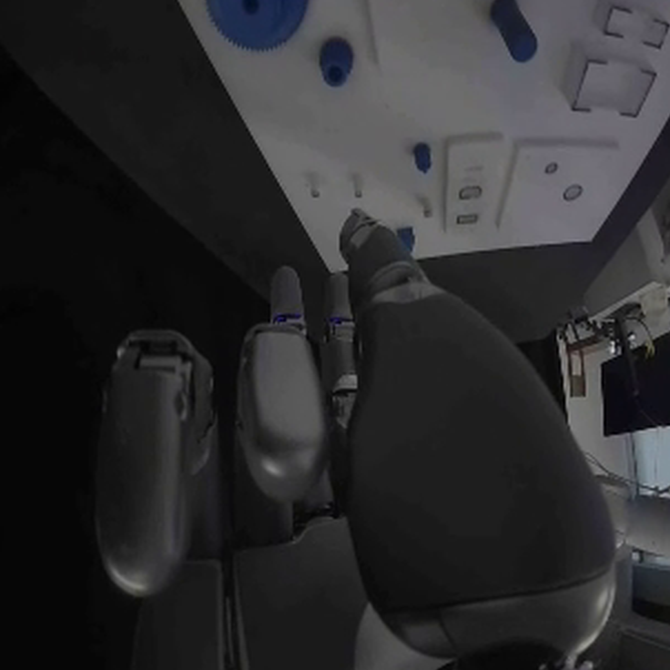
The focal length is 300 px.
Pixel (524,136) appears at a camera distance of 0.20 metres.
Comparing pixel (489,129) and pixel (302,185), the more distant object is pixel (302,185).
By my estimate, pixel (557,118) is 0.18 metres from the camera.
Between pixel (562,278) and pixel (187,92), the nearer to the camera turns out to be pixel (187,92).
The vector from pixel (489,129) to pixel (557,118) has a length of 0.06 metres.
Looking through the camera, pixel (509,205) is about 0.27 metres away.
